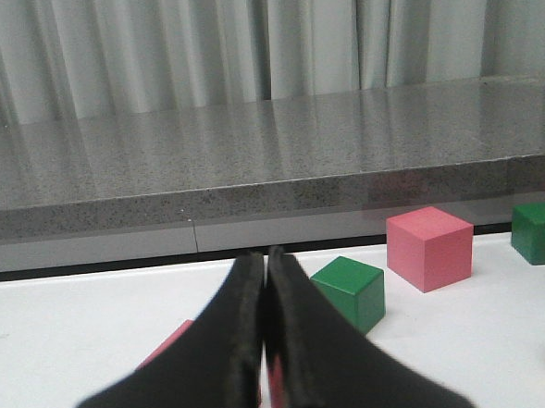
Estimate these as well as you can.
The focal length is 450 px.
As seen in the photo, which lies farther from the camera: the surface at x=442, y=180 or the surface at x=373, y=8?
the surface at x=373, y=8

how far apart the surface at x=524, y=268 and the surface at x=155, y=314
39.3 cm

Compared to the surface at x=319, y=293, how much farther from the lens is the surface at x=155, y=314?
39.3 cm

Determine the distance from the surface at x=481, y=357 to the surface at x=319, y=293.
34.6 cm

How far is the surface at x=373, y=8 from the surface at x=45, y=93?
84.3 cm

